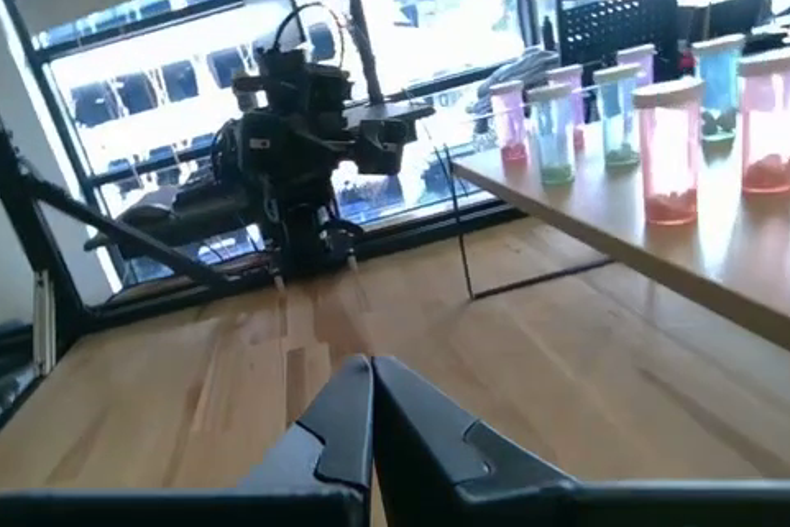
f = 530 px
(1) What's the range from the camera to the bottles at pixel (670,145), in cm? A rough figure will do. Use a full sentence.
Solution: The distance between the lens and the bottles at pixel (670,145) is 24 cm.
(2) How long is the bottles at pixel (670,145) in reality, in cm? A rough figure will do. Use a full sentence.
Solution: Tip to tip, the bottles at pixel (670,145) measures about 6 cm.
